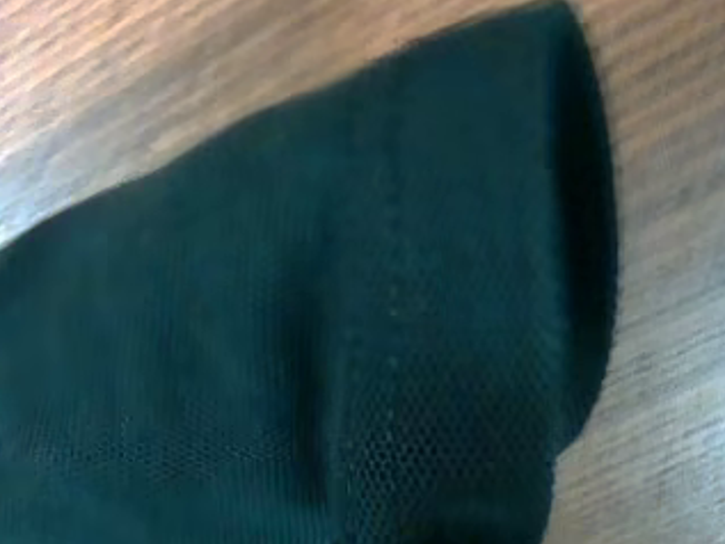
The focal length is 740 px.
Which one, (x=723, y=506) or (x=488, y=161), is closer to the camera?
(x=723, y=506)

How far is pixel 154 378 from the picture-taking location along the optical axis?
0.537 ft

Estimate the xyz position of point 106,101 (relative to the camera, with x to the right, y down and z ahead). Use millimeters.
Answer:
(-40, -27, 122)

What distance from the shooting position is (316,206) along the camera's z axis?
15.0cm

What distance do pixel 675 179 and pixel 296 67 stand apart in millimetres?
62

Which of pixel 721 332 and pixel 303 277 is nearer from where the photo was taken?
pixel 721 332

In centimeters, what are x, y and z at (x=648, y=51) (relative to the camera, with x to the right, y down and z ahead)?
(4.4, -3.4, 11.1)

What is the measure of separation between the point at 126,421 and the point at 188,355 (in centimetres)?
2.2

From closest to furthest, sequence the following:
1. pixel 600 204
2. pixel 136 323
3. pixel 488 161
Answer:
pixel 600 204, pixel 488 161, pixel 136 323

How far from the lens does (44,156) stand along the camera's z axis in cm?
12.4

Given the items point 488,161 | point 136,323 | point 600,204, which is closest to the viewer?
point 600,204

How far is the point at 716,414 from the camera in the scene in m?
0.118

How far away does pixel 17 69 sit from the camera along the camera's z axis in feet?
0.404

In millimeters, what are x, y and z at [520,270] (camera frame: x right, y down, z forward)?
(29, 0, 133)

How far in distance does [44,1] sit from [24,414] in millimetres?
93

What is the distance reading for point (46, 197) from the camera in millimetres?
125

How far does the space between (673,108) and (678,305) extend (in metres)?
0.031

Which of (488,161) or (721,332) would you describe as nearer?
(721,332)

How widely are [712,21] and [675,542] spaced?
86 mm

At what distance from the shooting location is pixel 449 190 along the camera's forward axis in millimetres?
139

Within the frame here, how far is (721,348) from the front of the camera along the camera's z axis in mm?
116

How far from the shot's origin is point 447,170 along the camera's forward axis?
141 millimetres

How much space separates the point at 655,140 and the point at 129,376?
0.387ft
